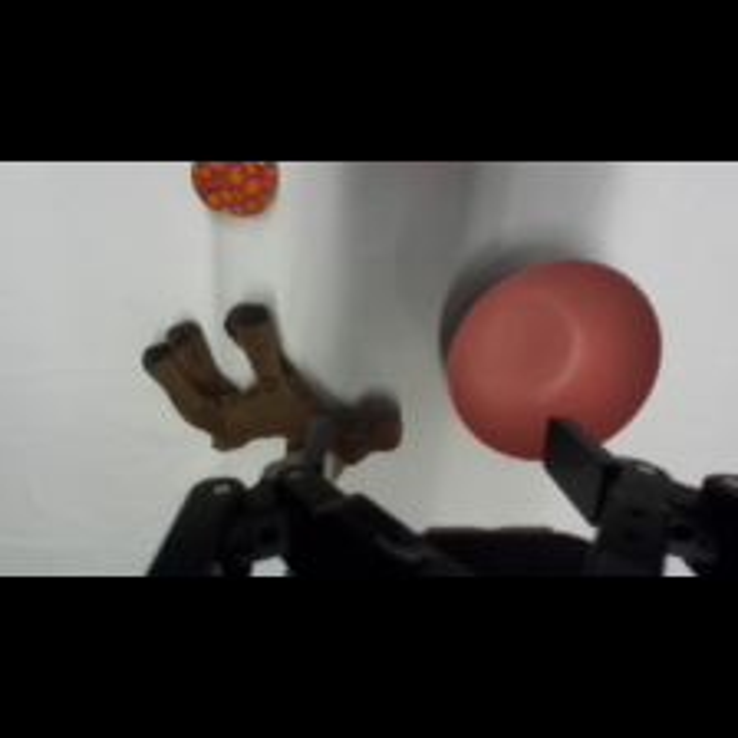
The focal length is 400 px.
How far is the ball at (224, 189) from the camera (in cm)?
31.9
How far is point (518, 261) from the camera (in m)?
0.363
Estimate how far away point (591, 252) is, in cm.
36.1
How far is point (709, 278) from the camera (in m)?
0.368
